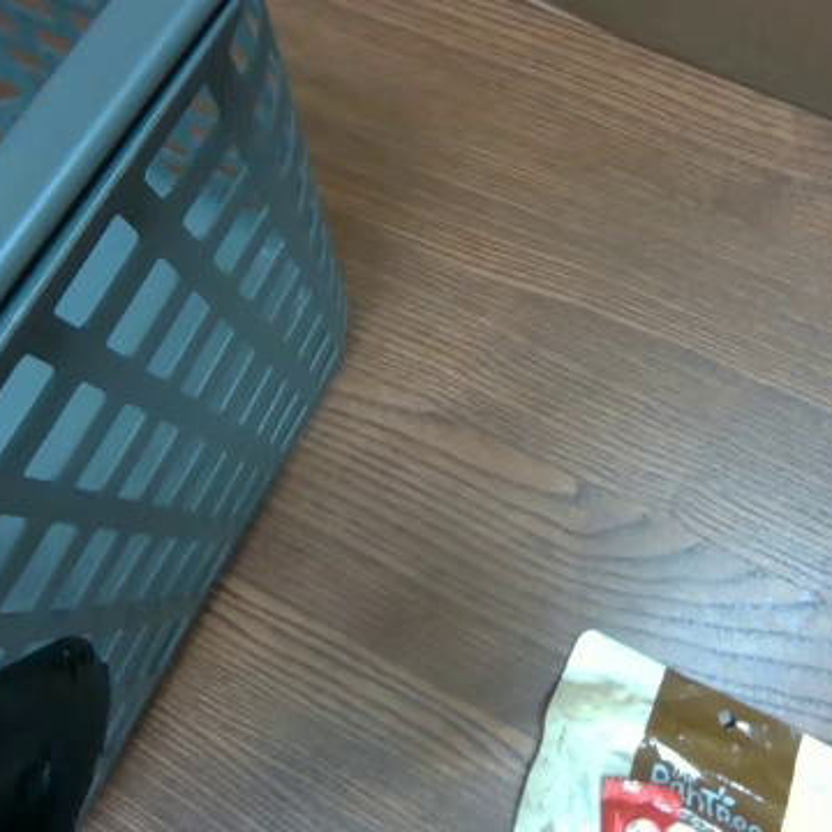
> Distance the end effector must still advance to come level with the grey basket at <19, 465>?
9.2cm
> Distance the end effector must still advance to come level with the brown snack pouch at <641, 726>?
17.7cm
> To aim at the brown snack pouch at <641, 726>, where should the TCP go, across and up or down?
right: 6.7cm, down: 20.8cm
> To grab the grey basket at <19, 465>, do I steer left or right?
left
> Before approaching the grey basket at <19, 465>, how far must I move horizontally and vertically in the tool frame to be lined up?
left: 11.9cm, down: 2.1cm
